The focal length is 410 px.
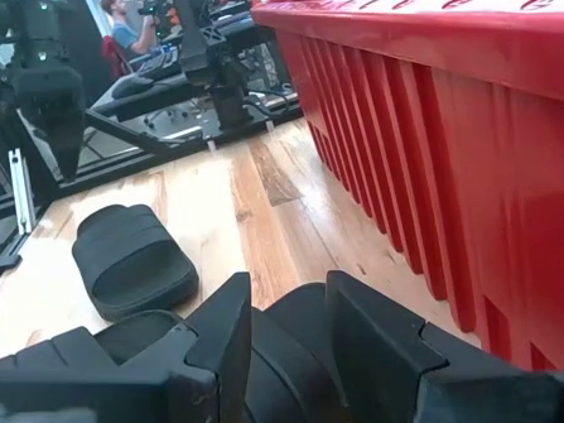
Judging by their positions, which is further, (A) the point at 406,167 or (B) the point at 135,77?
(B) the point at 135,77

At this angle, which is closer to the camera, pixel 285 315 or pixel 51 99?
pixel 285 315

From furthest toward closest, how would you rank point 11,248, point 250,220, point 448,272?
point 11,248 → point 250,220 → point 448,272

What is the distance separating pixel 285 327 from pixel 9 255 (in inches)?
18.99

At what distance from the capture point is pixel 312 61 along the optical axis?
0.36 metres

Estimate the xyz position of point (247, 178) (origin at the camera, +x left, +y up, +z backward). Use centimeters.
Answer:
(4.9, 4.6, -57.3)

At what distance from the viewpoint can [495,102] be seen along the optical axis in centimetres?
13.8

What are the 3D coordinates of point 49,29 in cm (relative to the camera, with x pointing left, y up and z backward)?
(25.6, 20.0, -43.0)

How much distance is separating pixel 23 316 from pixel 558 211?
1.542 ft

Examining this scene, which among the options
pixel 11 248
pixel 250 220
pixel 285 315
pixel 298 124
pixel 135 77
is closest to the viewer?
pixel 285 315

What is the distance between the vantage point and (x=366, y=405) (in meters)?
0.08

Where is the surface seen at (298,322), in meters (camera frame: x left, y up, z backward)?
(-0.010, -0.072, -0.265)

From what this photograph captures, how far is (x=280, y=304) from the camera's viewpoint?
0.29 meters

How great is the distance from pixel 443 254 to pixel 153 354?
206 mm

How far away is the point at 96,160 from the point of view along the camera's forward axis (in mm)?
775

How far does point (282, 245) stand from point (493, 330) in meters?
0.22

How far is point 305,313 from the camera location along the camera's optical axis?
0.27 metres

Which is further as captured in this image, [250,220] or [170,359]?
[250,220]

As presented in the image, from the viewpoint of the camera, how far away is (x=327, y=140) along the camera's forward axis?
17.75 inches

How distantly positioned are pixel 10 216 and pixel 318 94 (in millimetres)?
629

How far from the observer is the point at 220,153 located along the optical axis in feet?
2.29

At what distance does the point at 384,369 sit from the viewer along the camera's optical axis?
7.2 centimetres

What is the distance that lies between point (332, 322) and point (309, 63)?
1.051ft
